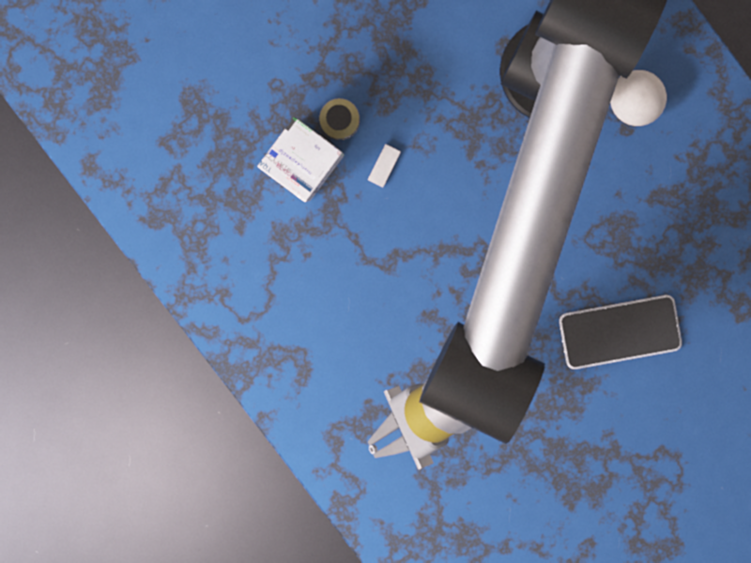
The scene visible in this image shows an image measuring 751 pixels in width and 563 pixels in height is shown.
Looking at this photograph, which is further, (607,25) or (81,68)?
(81,68)

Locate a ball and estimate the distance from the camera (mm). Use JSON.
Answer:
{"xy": [638, 98], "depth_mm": 2666}

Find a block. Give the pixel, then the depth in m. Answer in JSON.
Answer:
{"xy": [384, 165], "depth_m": 2.721}

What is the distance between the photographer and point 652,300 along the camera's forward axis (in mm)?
2734

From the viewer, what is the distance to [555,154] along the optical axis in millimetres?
2290

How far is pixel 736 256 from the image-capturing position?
107.87 inches

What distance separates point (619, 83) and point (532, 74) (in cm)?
14.7

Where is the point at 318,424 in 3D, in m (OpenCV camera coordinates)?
(-0.069, 0.175, 2.748)

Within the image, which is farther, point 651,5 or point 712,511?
point 712,511

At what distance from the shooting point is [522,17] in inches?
107.41

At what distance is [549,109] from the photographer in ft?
7.50

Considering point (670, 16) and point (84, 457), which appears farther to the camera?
point (84, 457)

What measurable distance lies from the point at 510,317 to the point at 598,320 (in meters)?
0.41

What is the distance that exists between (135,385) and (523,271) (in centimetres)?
128.7

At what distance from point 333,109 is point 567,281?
14.61 inches

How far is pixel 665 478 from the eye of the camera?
2751mm

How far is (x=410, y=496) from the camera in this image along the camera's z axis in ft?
9.03

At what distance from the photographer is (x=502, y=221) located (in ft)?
7.65

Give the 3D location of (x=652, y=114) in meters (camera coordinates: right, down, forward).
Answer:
(0.330, -0.199, 2.678)
